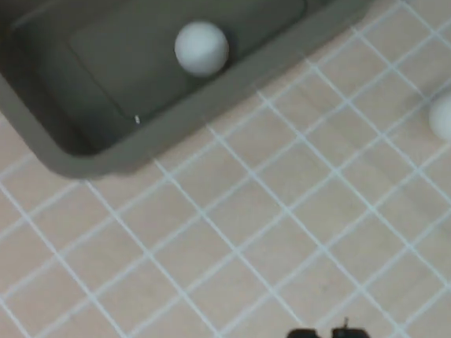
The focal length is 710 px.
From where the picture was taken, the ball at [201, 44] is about 52 cm away.
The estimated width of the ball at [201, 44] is 4 cm.
